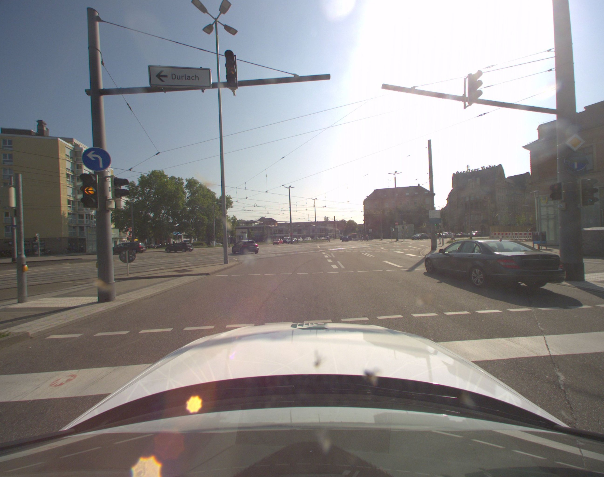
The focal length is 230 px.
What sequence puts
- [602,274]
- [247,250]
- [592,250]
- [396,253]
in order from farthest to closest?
1. [247,250]
2. [396,253]
3. [592,250]
4. [602,274]

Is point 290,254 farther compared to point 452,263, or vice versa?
point 290,254

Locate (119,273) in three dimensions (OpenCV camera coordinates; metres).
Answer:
(-9.25, 1.79, 11.17)

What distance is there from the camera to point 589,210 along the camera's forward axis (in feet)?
54.5

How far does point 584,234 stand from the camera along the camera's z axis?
38.8 ft

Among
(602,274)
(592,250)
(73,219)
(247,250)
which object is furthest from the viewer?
(73,219)

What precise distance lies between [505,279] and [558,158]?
16.5 ft

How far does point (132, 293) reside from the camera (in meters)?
6.55

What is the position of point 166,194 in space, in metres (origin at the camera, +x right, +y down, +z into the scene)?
(-32.47, -9.77, 52.42)

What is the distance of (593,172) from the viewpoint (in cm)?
2195

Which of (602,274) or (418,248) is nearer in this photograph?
(602,274)

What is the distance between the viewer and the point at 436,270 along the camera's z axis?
29.4ft

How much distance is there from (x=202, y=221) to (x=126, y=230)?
53.6ft

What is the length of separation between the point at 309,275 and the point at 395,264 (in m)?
5.57

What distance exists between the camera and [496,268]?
609 centimetres

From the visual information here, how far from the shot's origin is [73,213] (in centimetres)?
4823

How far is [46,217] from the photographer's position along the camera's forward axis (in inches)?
1739

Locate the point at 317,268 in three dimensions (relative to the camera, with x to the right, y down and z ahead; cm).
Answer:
(58, 158, 1150)

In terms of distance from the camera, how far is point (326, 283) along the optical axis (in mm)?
7490

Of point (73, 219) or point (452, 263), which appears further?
point (73, 219)

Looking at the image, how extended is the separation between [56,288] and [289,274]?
8.41m

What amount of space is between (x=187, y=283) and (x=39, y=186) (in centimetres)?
6080

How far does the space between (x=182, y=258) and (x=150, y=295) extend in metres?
16.2
